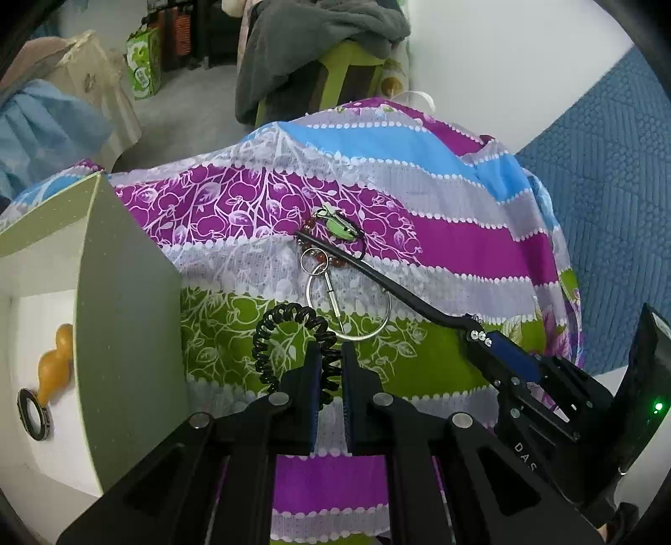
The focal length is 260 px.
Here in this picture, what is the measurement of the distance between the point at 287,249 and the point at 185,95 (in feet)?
4.020

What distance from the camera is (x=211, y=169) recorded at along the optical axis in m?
0.170

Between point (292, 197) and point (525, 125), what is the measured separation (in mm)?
442

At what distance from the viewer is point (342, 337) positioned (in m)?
0.176

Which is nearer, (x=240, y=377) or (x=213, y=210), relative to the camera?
(x=240, y=377)

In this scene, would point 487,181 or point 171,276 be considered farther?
point 487,181

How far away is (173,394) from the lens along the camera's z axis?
11.2 centimetres

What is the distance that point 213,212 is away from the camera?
0.598 feet

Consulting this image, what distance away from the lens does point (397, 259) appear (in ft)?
0.709

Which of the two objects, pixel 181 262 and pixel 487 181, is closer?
pixel 181 262

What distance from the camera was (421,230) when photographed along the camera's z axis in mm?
238

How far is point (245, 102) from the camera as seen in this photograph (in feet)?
2.030

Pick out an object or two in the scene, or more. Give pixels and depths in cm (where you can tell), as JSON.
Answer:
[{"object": "dark ring", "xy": [33, 414]}, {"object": "red bead string", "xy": [323, 255]}, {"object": "green charm", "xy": [339, 226], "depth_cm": 19.9}, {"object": "open box", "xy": [105, 293]}, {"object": "yellow gourd pendant", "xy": [55, 360]}, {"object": "black coiled hair tie", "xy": [285, 335]}]

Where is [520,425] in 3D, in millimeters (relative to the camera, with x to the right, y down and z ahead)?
(102, 77, 94)

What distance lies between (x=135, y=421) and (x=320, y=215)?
0.183 m

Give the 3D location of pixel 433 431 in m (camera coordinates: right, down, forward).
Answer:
(0.032, 0.046, 0.066)

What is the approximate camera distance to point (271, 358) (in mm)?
150

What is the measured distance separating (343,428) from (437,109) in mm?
705
